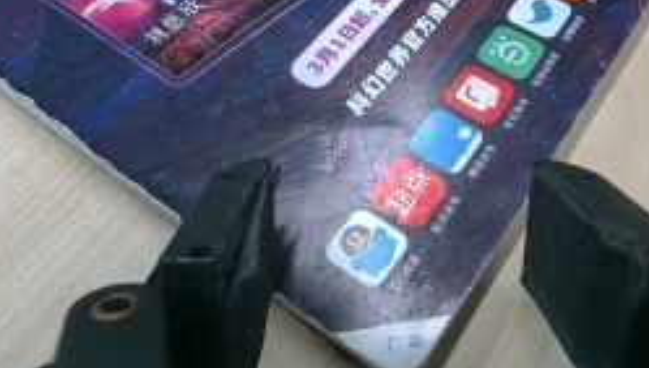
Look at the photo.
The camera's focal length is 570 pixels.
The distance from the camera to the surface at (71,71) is 13.3 cm.
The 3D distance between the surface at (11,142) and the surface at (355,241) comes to 8.4 cm.
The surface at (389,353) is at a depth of 10.3 cm.
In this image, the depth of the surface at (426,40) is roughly 13.3 cm.
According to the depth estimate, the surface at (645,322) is 6.8 cm from the camera.
